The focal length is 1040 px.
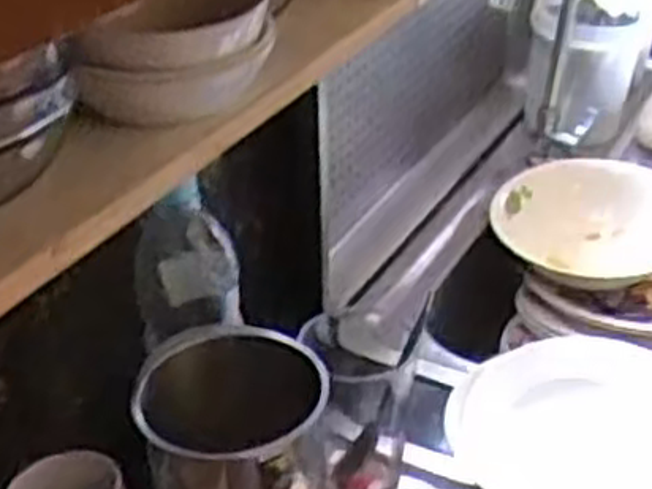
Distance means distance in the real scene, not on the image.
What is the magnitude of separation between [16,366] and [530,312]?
550 mm

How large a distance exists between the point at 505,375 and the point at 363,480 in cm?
13.9

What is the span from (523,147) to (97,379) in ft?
2.125

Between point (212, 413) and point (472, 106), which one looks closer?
point (212, 413)

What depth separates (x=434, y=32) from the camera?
3.934 ft

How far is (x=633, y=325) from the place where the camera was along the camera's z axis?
1003 millimetres

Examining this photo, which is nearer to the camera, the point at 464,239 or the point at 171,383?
the point at 171,383

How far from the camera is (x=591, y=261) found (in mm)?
1129

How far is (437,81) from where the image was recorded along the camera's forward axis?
49.14 inches

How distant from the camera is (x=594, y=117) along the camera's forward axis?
1.200 m

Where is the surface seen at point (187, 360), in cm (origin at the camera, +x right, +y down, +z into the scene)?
(-9.4, 7.9, 73.0)

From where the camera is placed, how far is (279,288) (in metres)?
0.937

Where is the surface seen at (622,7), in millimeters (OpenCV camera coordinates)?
(424, -341, 1464)

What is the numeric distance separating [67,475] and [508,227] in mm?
559

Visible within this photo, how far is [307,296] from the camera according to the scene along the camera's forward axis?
95.3 cm

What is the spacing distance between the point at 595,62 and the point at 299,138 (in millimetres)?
479

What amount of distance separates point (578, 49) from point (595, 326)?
0.321m

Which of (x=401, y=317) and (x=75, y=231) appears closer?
(x=75, y=231)

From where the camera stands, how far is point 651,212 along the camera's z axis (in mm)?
1125

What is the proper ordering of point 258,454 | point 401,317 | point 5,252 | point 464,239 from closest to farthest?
1. point 5,252
2. point 258,454
3. point 401,317
4. point 464,239

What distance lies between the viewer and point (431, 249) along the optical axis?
107.7 cm

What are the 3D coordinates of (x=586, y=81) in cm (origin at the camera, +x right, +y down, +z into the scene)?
(29.5, -18.6, 116.5)

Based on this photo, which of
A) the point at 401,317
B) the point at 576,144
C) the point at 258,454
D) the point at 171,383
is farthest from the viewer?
the point at 576,144
